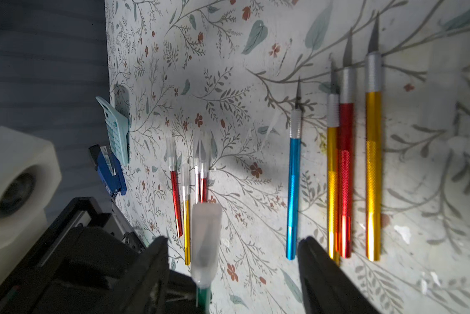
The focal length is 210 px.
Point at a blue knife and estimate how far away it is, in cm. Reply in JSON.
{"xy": [294, 191], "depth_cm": 16.5}
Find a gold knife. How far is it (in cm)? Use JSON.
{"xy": [331, 184], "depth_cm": 14.2}
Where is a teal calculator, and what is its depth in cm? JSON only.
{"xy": [118, 130], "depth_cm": 48.1}
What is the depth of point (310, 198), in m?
0.162
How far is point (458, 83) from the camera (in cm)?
10.0
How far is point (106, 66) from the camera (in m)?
0.628
